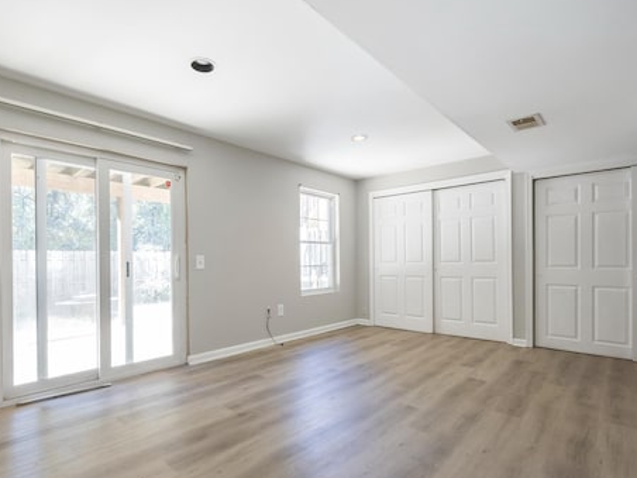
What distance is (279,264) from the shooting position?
487cm

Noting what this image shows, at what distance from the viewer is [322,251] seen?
5803 mm

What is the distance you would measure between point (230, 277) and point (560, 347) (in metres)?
4.13

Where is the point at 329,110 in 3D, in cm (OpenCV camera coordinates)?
(8, -118, 339)

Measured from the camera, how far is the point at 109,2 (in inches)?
76.2

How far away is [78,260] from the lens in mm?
3033

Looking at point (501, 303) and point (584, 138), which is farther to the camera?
point (501, 303)

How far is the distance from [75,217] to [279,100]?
2.09m

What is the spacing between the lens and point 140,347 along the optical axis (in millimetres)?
3401

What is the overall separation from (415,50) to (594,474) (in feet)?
8.10

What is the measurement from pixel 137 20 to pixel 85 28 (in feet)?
1.21

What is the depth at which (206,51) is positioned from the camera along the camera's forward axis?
7.91 ft

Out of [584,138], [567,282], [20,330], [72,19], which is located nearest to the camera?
[72,19]

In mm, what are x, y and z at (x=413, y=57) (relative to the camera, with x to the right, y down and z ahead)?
(539, -1051, 2185)

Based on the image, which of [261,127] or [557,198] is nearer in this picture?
[261,127]

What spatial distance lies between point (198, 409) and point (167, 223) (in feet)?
6.44

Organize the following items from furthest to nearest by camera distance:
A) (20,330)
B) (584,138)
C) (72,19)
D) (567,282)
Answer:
(567,282), (584,138), (20,330), (72,19)

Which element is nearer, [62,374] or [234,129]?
[62,374]

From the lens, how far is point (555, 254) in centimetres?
462

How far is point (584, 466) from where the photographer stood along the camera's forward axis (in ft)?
6.52

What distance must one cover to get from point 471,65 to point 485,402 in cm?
242

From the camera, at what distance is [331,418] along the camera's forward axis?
2502 millimetres

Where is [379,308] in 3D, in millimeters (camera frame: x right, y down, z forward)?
(996, 1177, 6025)
